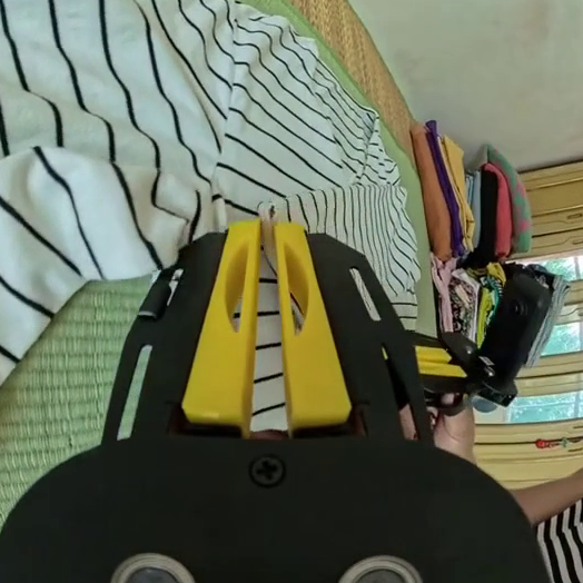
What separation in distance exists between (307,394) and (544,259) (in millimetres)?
2495

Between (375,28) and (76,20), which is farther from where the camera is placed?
(375,28)

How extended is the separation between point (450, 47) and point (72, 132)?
1.264 m

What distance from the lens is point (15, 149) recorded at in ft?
0.356

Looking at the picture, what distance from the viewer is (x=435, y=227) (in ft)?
3.749

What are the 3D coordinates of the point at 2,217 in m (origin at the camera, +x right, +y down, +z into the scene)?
(-0.137, -0.029, 0.106)

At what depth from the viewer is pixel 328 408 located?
70 mm

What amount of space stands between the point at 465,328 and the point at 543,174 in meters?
1.588

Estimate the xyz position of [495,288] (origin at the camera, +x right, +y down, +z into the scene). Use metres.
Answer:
(0.845, 0.018, 1.157)

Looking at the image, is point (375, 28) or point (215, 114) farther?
point (375, 28)

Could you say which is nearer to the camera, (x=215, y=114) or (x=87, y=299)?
(x=87, y=299)

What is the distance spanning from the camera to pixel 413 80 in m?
1.042

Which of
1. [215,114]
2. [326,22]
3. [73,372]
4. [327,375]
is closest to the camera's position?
[327,375]

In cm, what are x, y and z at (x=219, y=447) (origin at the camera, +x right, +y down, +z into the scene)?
(-1.3, 3.1, 5.6)

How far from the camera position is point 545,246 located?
70.53 inches

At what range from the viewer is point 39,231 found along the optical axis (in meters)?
0.123

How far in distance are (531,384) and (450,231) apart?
1.670 m

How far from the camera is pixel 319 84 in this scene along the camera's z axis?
0.437 m

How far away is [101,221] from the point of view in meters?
0.132

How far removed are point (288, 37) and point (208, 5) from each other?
152 millimetres

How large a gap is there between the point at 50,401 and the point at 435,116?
170.4 cm

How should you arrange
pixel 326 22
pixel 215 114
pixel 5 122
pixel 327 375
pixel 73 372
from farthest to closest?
pixel 326 22
pixel 215 114
pixel 73 372
pixel 5 122
pixel 327 375

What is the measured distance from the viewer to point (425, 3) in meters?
0.645
